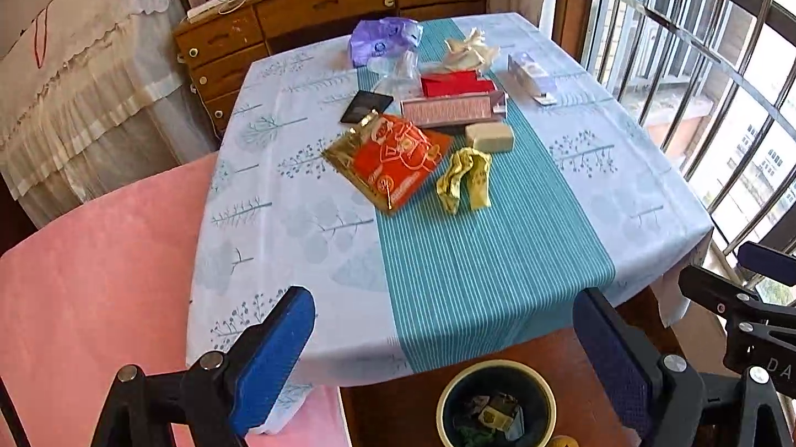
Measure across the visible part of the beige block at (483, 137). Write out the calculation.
Real span ≈ 6.1 cm
Edge pixels: (465, 139), (513, 136)
Span in the image = √((513 − 465)² + (139 − 136)²) = 48 px
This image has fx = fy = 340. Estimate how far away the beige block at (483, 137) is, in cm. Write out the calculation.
Distance = focal length × real span ÷ span in the image = 340 × 6.1 ÷ 48 = 43.2 cm
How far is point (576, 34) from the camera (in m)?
1.017
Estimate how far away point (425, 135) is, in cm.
41.2
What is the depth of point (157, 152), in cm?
103.2
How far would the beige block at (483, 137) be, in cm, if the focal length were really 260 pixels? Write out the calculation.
Distance = focal length × real span ÷ span in the image = 260 × 6.1 ÷ 48 = 33.0 cm
